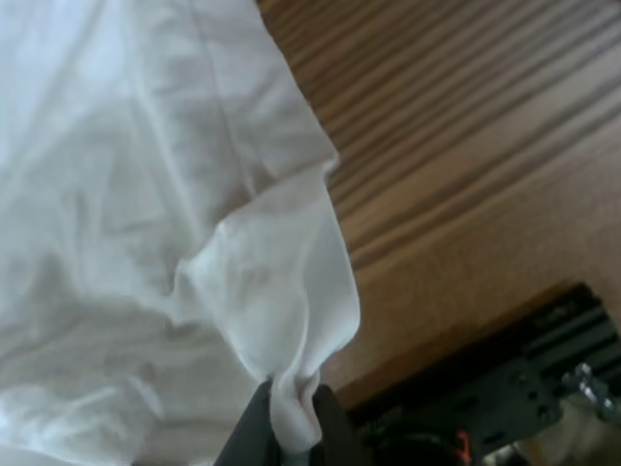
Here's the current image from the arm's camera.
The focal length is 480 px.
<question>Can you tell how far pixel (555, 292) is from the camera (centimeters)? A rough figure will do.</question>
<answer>29 cm.</answer>
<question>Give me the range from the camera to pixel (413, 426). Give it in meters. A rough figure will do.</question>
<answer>0.29 m.</answer>
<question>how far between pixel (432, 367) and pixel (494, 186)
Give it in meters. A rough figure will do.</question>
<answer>0.13 m.</answer>
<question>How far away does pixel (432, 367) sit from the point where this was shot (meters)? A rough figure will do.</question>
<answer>0.31 m.</answer>
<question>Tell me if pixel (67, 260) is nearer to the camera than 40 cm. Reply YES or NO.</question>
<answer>YES.</answer>
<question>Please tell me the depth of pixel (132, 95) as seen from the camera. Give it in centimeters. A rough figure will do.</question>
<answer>20 cm.</answer>
